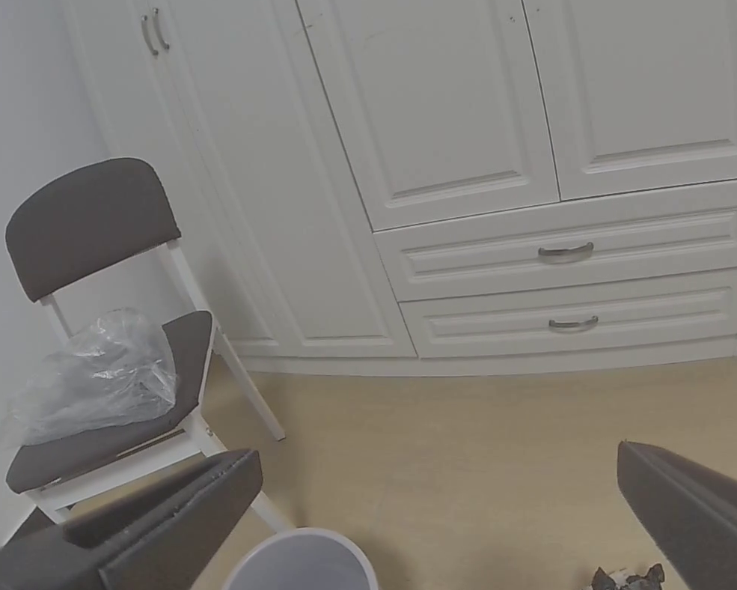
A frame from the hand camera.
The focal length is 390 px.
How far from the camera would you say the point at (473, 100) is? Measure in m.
~0.608 m
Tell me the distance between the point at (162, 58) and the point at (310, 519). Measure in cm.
~110.6 cm
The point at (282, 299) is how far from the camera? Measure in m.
~1.084 m
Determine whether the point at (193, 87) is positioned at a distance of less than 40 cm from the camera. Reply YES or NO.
NO
